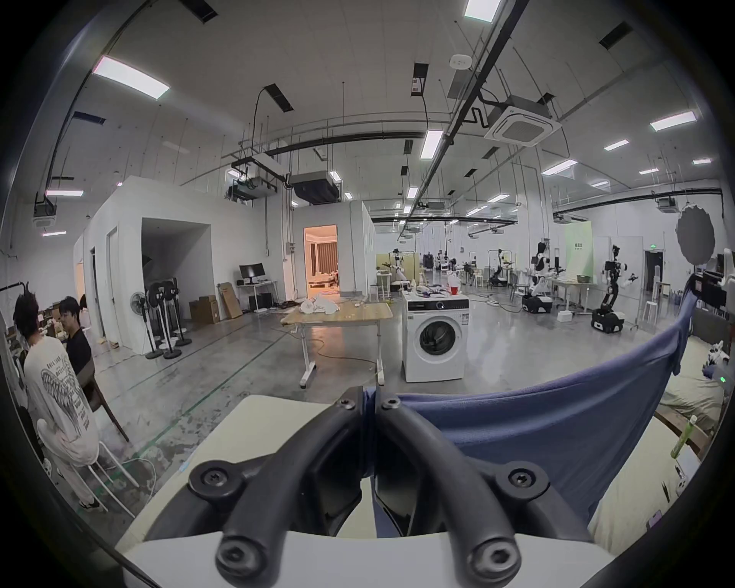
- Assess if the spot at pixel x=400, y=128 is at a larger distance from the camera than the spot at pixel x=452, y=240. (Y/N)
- N.
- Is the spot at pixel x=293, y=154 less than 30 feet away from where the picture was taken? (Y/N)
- Y.
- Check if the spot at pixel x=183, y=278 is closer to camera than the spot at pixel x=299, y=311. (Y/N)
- N.
